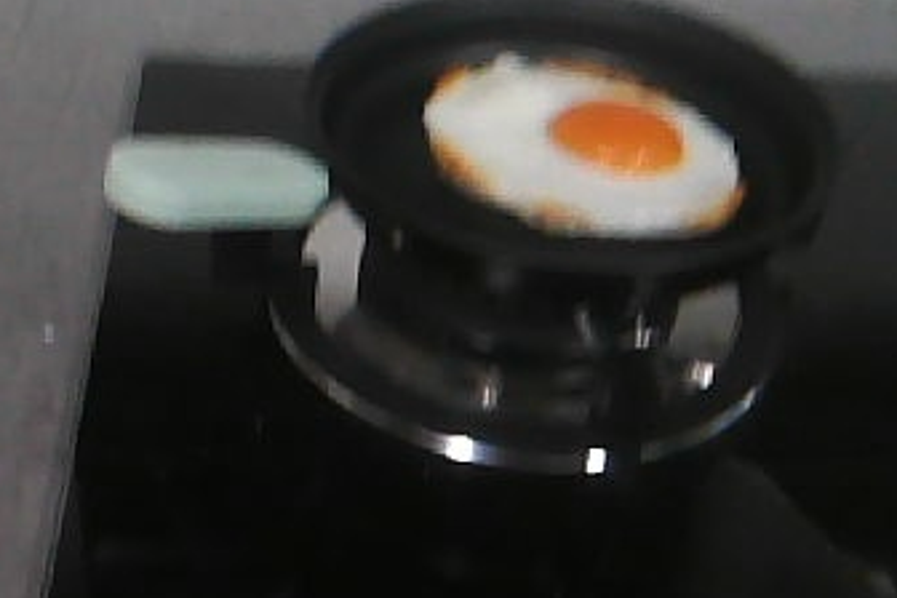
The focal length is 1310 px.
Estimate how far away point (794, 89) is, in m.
0.417
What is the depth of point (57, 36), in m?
0.616
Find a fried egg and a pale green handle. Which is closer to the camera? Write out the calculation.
Fried egg: pixel (572, 145), depth ≈ 41.0 cm
Pale green handle: pixel (169, 182), depth ≈ 33.1 cm
Comparison: 33.1 < 41.0
Closer: pale green handle
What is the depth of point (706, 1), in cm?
66.7
